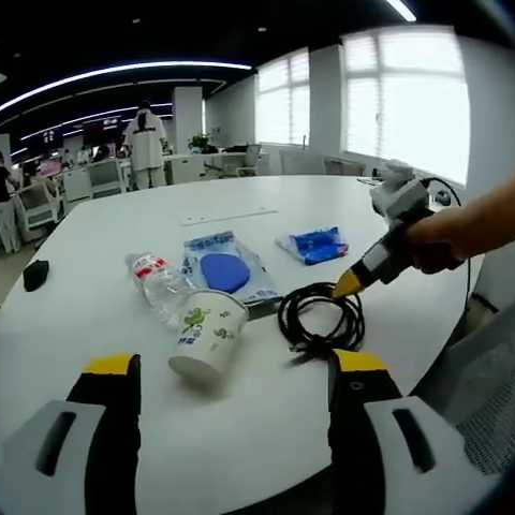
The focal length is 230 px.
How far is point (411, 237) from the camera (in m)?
0.193
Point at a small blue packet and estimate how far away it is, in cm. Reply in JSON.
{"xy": [321, 246], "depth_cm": 44.5}
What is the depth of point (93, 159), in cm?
222.6
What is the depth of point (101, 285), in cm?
34.7
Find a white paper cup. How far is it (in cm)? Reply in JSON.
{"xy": [214, 317], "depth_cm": 21.0}
